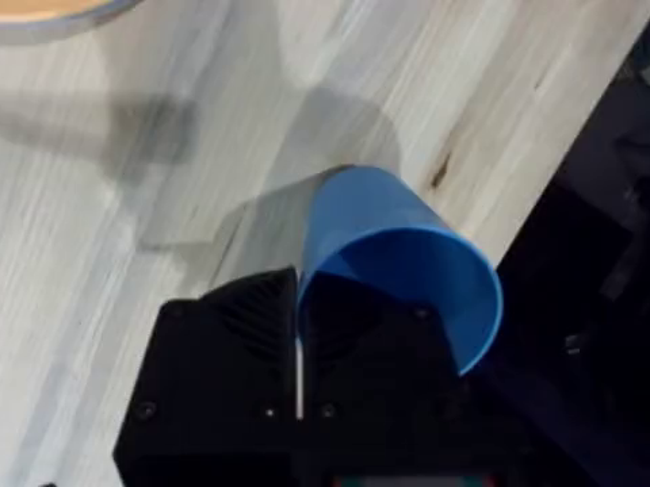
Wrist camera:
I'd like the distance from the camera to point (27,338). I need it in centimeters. about 24.2 centimeters
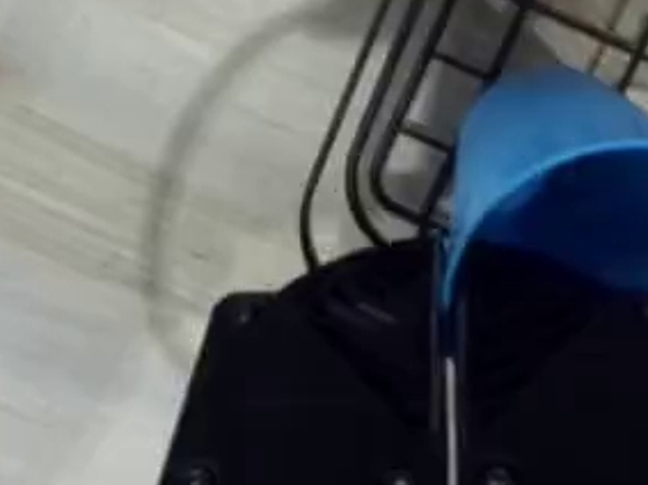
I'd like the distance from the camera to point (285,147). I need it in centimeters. about 29.6 centimeters
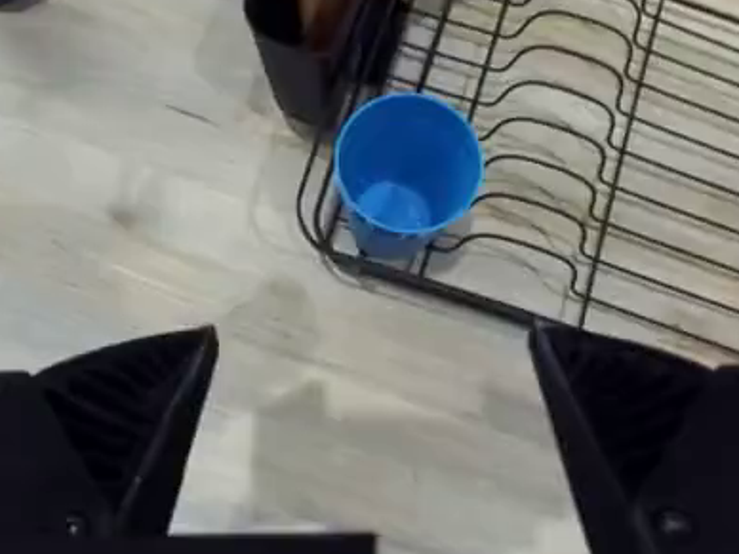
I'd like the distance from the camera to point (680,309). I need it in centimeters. about 47.9 centimeters
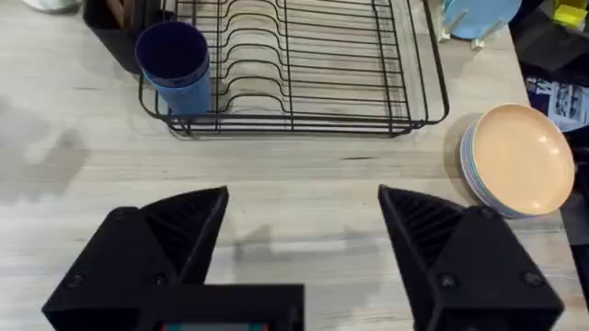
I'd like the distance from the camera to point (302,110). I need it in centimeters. about 52.6 centimeters
